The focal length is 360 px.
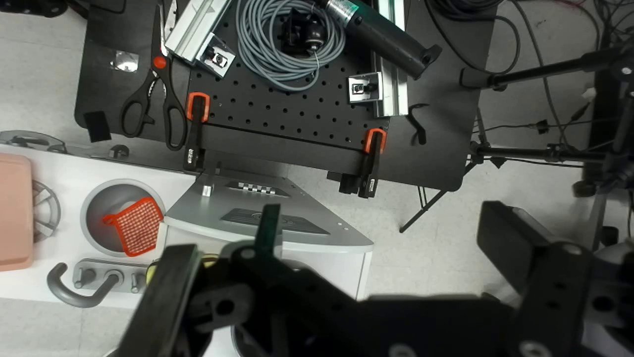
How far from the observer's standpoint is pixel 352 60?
0.536m

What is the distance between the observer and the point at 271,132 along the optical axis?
534mm

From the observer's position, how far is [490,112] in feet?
4.529

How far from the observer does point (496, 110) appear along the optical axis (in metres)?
1.384

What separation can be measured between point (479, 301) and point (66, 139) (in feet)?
4.319

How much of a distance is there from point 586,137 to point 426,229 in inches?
29.92

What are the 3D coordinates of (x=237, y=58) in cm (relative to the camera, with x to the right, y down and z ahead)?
(-11.1, -16.7, 50.7)

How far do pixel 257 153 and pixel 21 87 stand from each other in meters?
0.993

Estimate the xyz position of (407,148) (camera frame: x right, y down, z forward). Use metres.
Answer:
(0.146, -0.047, 0.583)

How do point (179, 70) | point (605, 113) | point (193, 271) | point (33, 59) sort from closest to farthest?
point (193, 271)
point (179, 70)
point (33, 59)
point (605, 113)

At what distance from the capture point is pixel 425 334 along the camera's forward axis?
7.3cm

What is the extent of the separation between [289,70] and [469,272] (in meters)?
1.237

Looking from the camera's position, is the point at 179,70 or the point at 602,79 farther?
the point at 602,79

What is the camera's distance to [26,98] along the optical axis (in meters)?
1.093

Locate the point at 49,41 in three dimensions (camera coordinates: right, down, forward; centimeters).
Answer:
(-80.1, -41.2, 109.3)

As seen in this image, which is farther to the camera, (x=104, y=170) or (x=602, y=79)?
(x=602, y=79)

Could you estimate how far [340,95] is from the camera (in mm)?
542

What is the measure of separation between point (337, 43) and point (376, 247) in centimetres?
96.1

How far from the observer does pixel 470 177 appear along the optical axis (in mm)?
1396

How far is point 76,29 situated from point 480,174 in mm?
1462

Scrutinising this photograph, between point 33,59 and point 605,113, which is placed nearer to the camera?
point 33,59

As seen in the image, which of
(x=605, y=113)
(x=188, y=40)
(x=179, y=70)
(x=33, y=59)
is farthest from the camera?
(x=605, y=113)

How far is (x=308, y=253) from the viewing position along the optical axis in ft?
1.451
